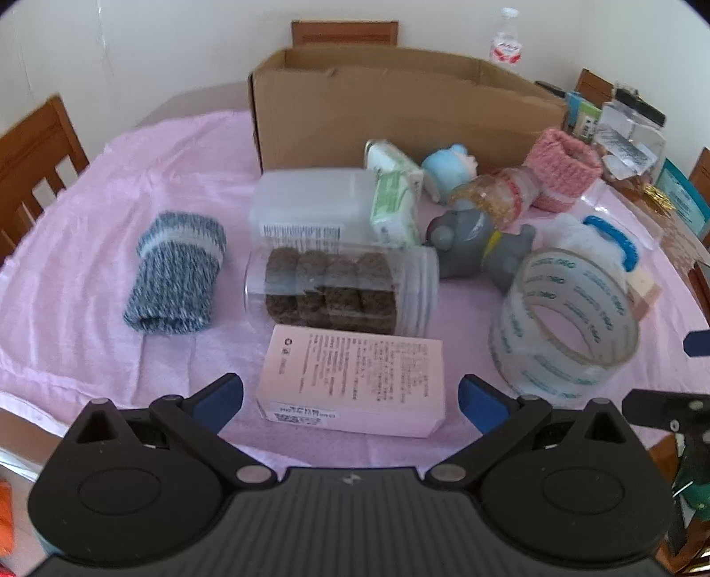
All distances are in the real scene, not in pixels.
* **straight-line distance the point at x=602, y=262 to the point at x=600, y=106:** 133 cm
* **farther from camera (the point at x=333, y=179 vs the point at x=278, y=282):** the point at x=333, y=179
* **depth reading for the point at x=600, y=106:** 88 cm
